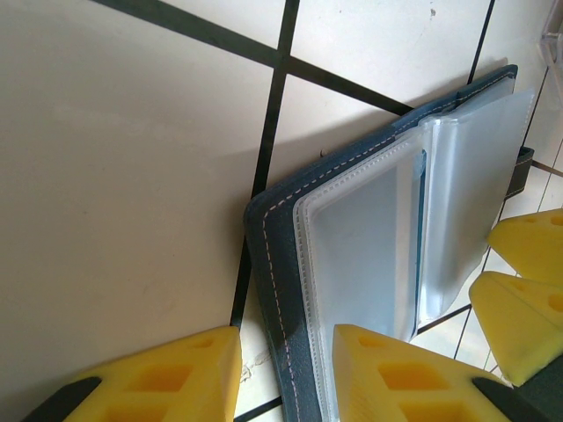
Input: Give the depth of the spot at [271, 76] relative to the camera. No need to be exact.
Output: 0.08 meters
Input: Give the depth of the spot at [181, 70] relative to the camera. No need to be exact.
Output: 0.06 meters
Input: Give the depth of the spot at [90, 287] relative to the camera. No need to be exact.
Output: 0.06 meters
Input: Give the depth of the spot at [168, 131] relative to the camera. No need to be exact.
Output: 0.07 meters
